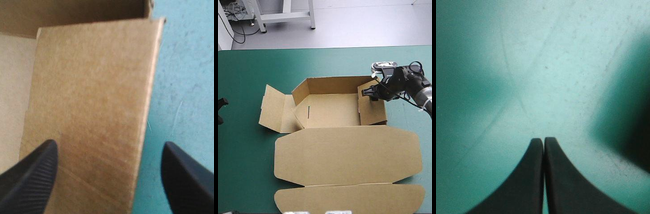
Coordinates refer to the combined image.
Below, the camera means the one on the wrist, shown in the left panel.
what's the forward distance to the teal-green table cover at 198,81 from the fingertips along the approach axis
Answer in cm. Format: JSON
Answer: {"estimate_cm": 9.6}
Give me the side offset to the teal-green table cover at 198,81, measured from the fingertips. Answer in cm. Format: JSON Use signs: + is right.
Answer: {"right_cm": 8.3}
